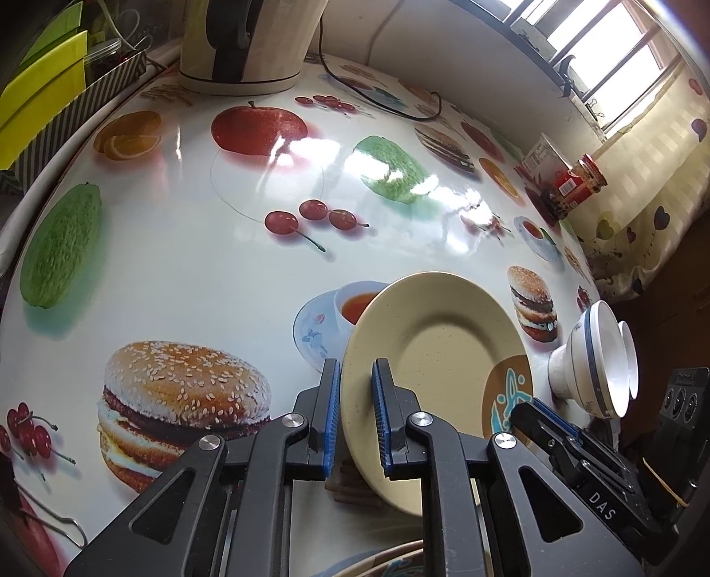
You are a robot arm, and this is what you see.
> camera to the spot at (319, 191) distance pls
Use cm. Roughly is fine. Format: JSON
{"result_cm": 18}
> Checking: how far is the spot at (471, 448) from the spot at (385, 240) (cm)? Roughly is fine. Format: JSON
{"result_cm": 15}
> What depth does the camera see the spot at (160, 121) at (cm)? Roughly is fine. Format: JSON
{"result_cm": 15}
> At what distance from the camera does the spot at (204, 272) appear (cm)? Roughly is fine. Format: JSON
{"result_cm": 13}
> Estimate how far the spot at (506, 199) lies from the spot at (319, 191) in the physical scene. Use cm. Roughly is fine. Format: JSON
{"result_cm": 27}
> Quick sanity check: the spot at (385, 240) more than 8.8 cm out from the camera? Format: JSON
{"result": true}
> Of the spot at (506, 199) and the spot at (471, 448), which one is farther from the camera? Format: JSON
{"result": "spot at (506, 199)"}
